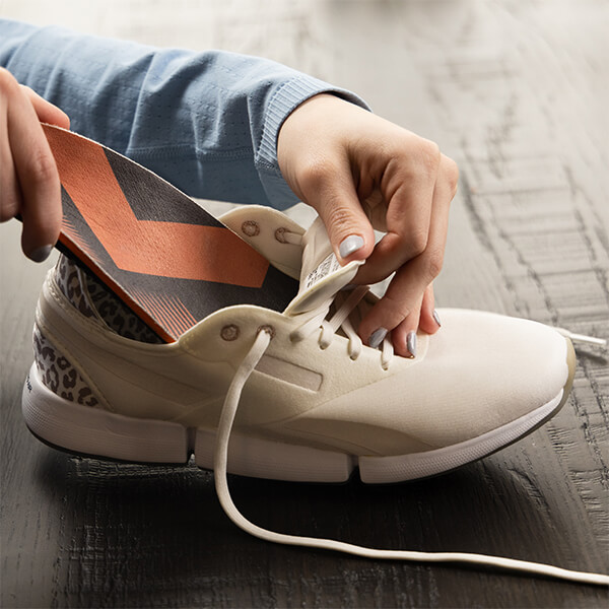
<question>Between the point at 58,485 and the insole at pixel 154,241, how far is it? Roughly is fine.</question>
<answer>13 centimeters</answer>
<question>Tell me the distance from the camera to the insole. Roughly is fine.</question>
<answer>61 centimeters</answer>
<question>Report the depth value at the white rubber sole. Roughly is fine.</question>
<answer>57 centimeters</answer>
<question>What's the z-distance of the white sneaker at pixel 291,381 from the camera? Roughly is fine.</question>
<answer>56 centimeters</answer>
